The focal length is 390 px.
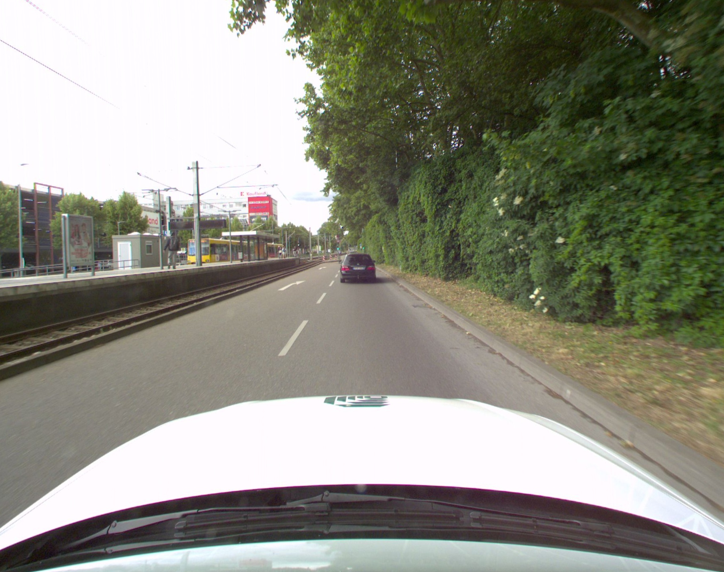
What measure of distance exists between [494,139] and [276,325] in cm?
550

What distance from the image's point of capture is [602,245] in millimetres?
5963

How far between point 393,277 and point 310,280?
4.57m

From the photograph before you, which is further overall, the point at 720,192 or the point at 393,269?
the point at 393,269

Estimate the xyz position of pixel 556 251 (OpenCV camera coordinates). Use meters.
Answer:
(3.34, -0.60, 6.75)

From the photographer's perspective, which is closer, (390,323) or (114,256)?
(390,323)

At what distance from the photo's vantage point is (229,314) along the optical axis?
9898 millimetres

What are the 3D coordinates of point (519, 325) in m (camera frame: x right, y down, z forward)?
(2.74, 0.65, 6.98)

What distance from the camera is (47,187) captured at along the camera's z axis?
164 ft

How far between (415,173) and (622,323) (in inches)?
429

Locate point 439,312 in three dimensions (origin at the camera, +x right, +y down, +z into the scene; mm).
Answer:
(1894, 607, 9795)

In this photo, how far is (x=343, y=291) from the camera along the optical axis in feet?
51.3

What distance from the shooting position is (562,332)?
241 inches

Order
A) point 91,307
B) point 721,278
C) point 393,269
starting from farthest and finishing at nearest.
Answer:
point 393,269
point 91,307
point 721,278

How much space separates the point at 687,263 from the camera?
5181 millimetres

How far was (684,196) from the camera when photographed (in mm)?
5140

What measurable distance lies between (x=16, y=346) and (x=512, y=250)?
1019 cm

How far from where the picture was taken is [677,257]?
5278 mm

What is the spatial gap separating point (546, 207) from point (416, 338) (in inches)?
142

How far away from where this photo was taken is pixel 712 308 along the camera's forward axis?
5146 millimetres

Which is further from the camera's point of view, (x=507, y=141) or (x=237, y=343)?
(x=237, y=343)

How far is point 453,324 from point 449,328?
0.50 m

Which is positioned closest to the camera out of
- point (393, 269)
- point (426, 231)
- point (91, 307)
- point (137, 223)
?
point (91, 307)
